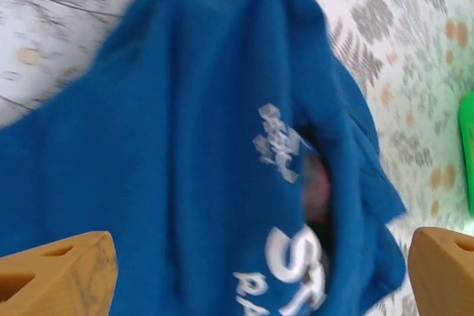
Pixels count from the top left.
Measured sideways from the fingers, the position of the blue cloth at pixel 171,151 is 4 centimetres left.
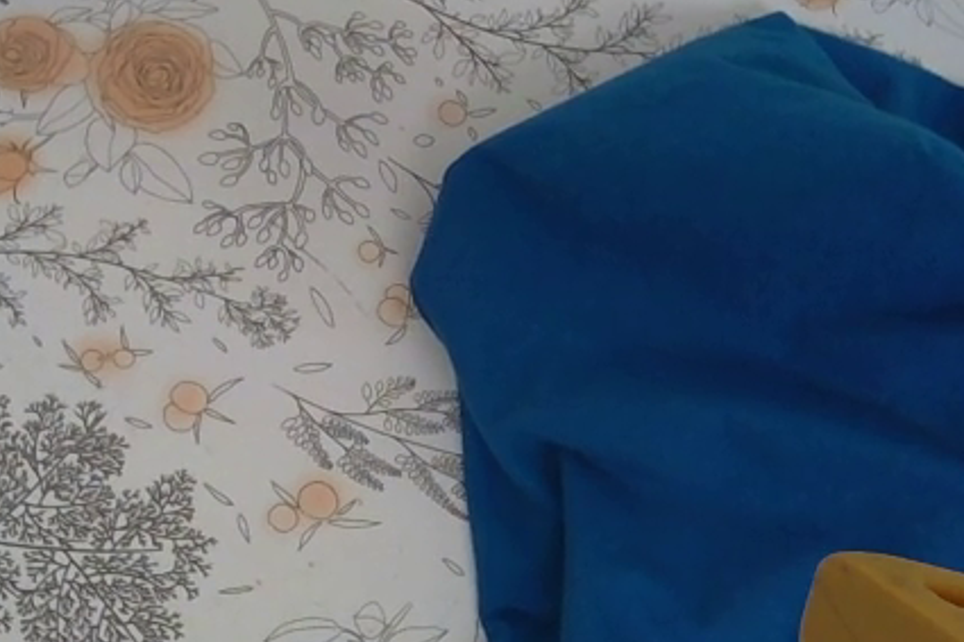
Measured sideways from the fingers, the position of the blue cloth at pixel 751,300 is 10 centimetres right.
